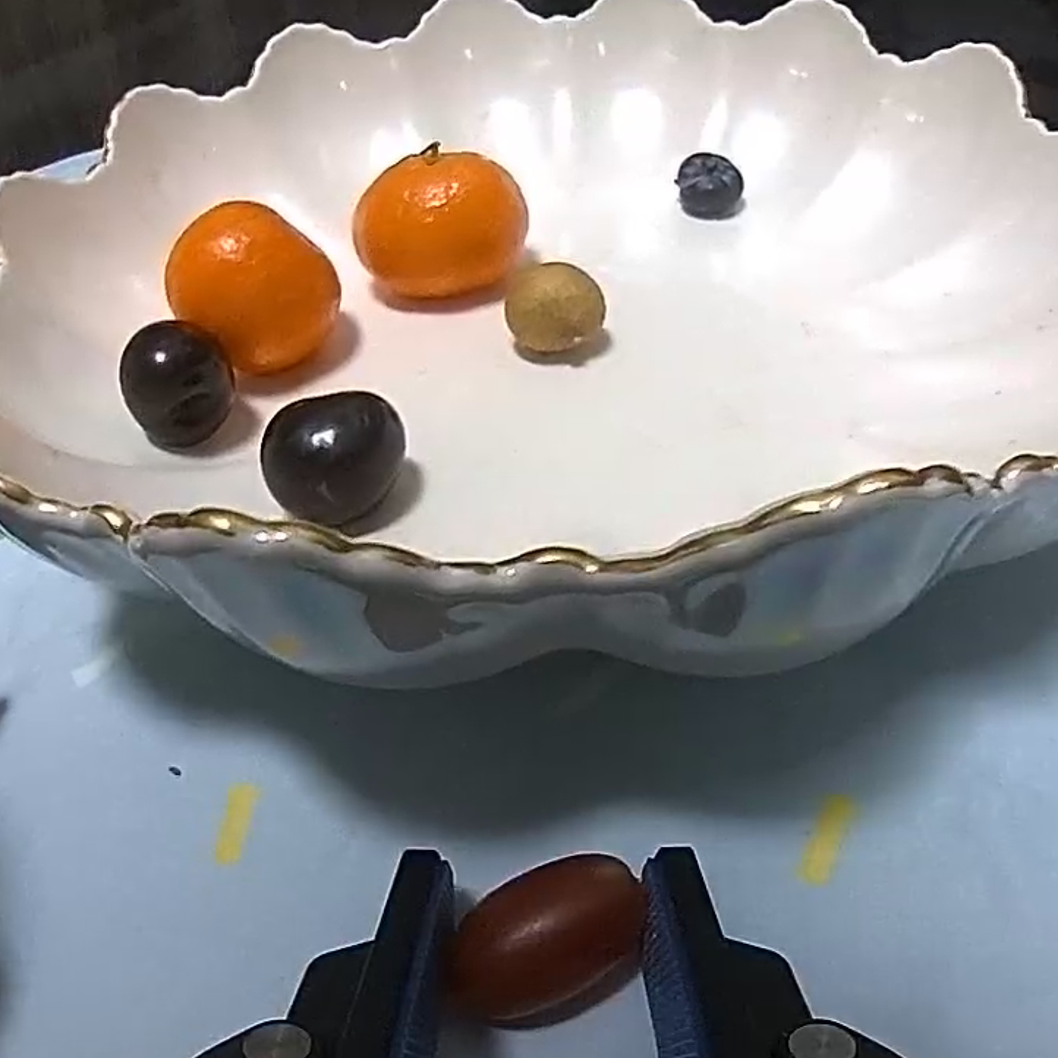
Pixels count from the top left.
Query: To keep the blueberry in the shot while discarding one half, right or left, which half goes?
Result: Left.
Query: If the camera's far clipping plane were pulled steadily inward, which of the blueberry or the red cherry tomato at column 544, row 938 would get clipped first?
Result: The blueberry.
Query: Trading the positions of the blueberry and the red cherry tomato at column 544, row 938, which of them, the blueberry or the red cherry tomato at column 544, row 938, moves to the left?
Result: The blueberry.
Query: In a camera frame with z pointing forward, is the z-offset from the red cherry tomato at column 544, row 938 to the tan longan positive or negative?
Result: Positive.
